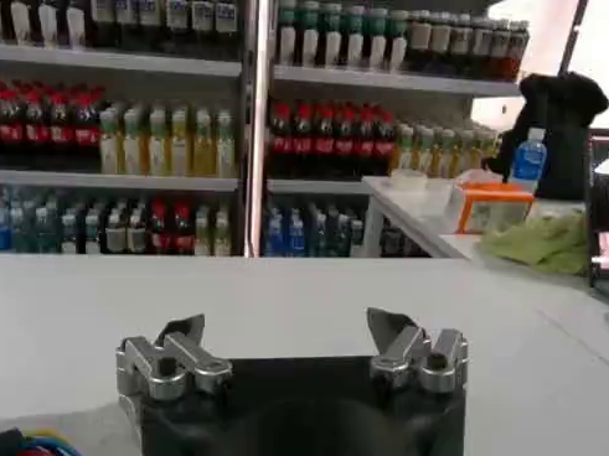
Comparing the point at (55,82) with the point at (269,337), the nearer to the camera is the point at (269,337).
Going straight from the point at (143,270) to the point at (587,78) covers 1.41 m.
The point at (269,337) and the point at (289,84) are 1.29 m apart.
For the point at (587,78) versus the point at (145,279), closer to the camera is the point at (145,279).
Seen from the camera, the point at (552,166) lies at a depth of 1.20 m.
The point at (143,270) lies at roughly 0.57 m from the camera.
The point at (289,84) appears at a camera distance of 1.56 m.
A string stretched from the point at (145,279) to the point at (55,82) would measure 1.25 m.
